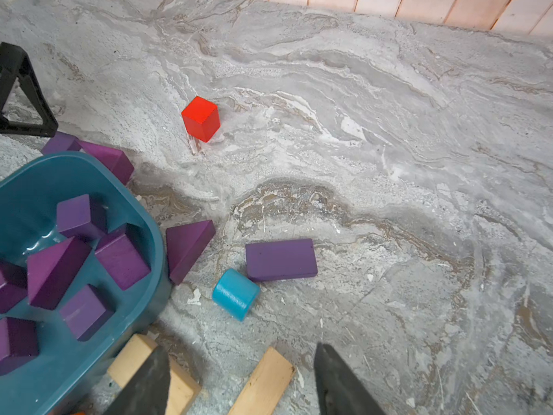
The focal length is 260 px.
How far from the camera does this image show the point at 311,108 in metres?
0.334

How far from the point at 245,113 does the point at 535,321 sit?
325mm

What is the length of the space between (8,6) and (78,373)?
644 millimetres

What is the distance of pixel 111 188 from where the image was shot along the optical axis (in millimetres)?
212

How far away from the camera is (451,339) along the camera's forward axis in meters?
0.228

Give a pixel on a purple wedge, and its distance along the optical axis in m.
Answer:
(186, 246), 0.219 m

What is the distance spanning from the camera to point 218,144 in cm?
30.4

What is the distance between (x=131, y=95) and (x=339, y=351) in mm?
368

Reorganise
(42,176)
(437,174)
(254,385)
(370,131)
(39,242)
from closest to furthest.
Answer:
(254,385), (42,176), (39,242), (437,174), (370,131)

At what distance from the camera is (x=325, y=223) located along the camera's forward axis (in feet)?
0.875

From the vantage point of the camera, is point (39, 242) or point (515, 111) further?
point (515, 111)

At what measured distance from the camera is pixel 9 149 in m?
0.290

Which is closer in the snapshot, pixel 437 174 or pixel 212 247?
pixel 212 247

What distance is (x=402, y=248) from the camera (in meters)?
0.260

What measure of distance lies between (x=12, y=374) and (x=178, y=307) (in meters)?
0.140

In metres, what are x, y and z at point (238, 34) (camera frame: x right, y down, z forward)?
(-0.059, -0.245, 0.398)

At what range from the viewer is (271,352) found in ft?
0.657

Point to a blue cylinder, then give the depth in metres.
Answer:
(234, 295), 0.204 metres

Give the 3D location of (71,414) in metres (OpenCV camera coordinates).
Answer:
(-0.150, 0.141, 0.174)
